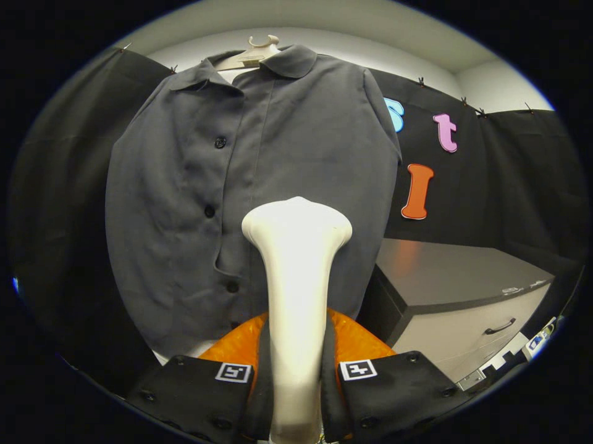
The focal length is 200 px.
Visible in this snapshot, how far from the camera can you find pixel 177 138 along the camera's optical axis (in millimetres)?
231

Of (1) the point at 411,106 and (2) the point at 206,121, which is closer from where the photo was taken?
(2) the point at 206,121

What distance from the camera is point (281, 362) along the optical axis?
89 millimetres

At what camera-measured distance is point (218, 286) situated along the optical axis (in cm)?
24.3

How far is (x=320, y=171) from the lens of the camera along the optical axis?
0.794ft

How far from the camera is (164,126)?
0.229m

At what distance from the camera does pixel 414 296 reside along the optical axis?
0.189 m

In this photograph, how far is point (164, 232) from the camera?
24.7cm

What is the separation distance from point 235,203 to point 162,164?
0.137 meters

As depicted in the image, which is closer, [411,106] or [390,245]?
[390,245]

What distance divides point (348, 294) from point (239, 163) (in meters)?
0.236

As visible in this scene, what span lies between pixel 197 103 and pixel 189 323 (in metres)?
0.387

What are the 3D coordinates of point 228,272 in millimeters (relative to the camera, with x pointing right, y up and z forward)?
(-87, -74, 240)

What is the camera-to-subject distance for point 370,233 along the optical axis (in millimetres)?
242

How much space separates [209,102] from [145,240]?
0.256m

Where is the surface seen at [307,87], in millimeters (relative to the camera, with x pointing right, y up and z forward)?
(15, 230, 235)

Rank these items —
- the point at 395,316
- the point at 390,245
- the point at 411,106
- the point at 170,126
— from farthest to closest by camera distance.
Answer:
the point at 411,106 → the point at 390,245 → the point at 170,126 → the point at 395,316
